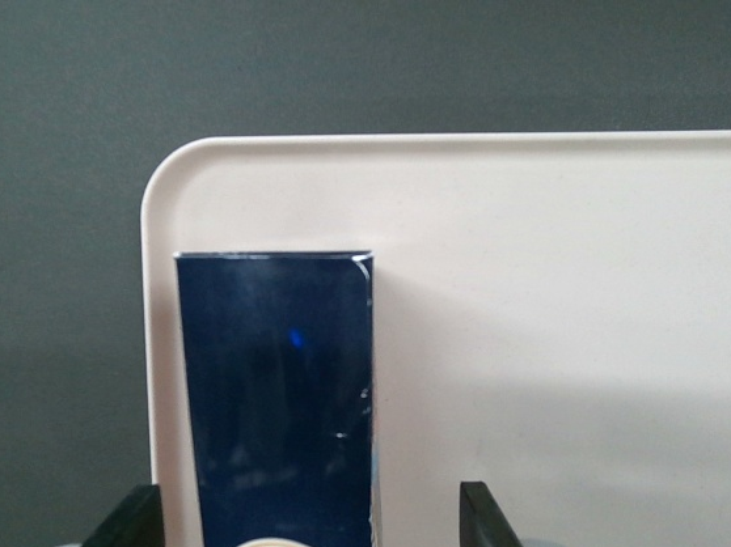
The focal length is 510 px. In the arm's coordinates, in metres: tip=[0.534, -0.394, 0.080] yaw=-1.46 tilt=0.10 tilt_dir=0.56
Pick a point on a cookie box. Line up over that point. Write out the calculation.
Cookie box: pixel (277, 419)
Where the gripper would land: (308, 477)
Offset right in the picture: about -0.010 m
Offset up in the picture: about 0.020 m
Picture right, in the arm's axes = (cos(yaw), sin(yaw)) = (cos(-1.46), sin(-1.46)) = (0.111, -0.994)
Picture up, in the arm's axes = (-sin(yaw), cos(yaw)) = (0.994, 0.111)
Move = offset right * picture right + offset up * picture up = -0.010 * (0.111, -0.994) + 0.020 * (0.994, 0.111) = (0.019, 0.012) m
New position = tip + move = (0.534, -0.394) + (0.019, 0.012) = (0.553, -0.382) m
Distance to move = sqrt(0.019^2 + 0.012^2) = 0.022 m
Lined up to begin with (within 0.02 m)? 0.022 >= 0.02, so no
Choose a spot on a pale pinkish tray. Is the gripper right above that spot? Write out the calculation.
Pale pinkish tray: pixel (550, 327)
Where the gripper would land: (308, 477)
Offset right in the picture: about 0.097 m
Offset up in the picture: about 0.045 m
Picture right, in the arm's axes = (cos(yaw), sin(yaw)) = (cos(-1.46), sin(-1.46)) = (0.111, -0.994)
Picture up, in the arm's axes = (-sin(yaw), cos(yaw)) = (0.994, 0.111)
Move = offset right * picture right + offset up * picture up = 0.097 * (0.111, -0.994) + 0.045 * (0.994, 0.111) = (0.055, -0.091) m
New position = tip + move = (0.534, -0.394) + (0.055, -0.091) = (0.589, -0.485) m
Distance to move = sqrt(0.055^2 + (-0.091)^2) = 0.106 m
Lined up (within 0.02 m)? 0.106 >= 0.02, so no
